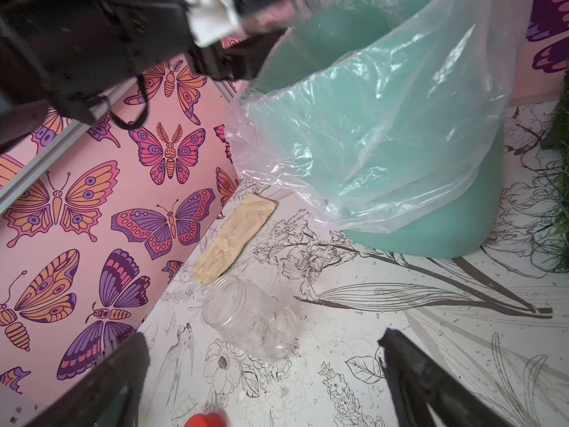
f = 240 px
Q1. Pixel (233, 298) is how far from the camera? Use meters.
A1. 0.280 m

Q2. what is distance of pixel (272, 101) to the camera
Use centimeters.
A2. 18.7 cm

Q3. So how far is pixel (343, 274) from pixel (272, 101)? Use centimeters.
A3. 26.4 cm

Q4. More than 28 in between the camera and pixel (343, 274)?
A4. no

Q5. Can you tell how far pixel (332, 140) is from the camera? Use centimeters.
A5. 18.1 cm

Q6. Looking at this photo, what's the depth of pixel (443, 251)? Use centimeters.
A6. 28.1 cm

